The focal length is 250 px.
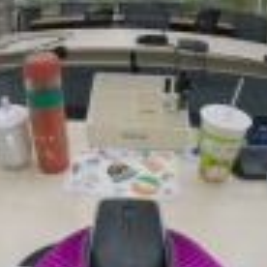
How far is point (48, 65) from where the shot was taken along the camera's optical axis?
14.99 inches

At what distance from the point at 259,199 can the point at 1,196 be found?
483 millimetres

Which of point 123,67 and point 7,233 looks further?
point 123,67

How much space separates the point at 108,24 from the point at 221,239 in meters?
2.544

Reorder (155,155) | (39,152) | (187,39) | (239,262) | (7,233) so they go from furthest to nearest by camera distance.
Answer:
1. (187,39)
2. (155,155)
3. (39,152)
4. (7,233)
5. (239,262)

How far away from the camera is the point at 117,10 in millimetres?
4440

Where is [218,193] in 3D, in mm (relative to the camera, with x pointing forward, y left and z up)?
(447, -160, -110)

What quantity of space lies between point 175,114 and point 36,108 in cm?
30.1

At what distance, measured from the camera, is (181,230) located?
1.221ft

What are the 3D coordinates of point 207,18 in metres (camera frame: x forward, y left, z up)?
(2.522, -0.821, 1.266)

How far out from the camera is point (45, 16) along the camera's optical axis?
4409 millimetres

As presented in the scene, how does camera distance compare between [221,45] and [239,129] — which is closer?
[239,129]

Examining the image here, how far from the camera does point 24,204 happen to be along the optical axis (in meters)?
0.400

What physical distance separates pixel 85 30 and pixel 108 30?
0.217 metres

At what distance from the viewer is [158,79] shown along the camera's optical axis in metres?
0.604

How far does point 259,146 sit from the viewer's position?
0.505m

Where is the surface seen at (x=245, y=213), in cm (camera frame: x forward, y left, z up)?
(40.1, -19.7, -13.9)

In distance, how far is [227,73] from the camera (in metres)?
1.645

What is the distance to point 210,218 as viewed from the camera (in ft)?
1.285

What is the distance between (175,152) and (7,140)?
0.349 m

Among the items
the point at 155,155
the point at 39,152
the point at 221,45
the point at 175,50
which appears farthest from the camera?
the point at 221,45

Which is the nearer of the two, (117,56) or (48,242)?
(48,242)

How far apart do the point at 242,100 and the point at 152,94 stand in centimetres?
155.0
